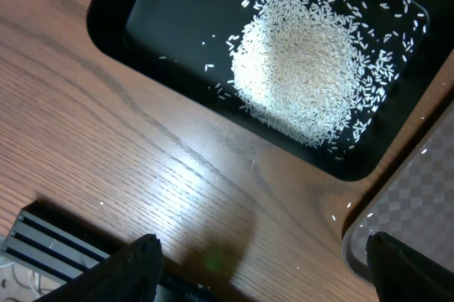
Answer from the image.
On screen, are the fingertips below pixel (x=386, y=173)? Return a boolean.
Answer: true
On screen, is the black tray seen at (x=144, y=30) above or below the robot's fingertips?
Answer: above
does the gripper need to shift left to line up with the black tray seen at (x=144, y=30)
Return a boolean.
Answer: true
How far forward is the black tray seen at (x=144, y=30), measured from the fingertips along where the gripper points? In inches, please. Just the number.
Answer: 7.9
